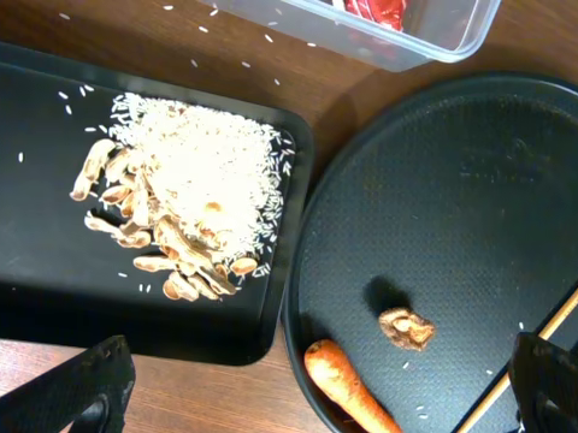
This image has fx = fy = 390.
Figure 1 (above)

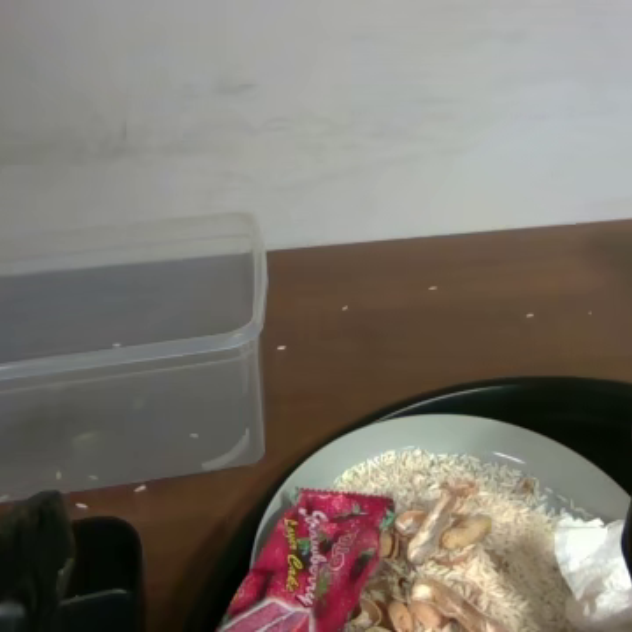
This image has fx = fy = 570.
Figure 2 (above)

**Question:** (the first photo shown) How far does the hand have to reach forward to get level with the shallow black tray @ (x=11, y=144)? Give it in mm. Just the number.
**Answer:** 197

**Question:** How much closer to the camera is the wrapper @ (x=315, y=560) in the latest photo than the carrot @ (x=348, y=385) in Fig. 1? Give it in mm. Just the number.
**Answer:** 76

